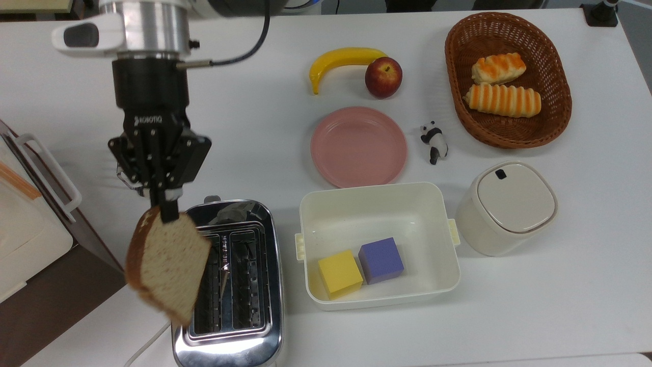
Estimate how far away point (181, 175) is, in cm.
48.1
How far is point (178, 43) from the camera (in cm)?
46.6
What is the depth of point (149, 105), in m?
0.461
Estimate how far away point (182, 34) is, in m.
0.471
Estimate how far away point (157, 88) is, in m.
0.460
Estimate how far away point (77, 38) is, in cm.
43.5
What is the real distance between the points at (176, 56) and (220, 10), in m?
0.092
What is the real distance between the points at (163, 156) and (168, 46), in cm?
11.5
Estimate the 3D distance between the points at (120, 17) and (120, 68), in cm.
5.0
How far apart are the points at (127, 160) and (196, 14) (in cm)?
19.4
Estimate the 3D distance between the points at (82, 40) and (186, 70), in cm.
10.1
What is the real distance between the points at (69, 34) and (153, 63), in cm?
7.8
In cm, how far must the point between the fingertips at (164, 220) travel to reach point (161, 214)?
1.6
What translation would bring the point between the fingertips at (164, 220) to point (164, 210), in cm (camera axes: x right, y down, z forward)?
0.5, -1.2, -1.5
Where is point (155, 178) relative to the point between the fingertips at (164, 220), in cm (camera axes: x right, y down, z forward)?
-0.9, -4.7, -0.4
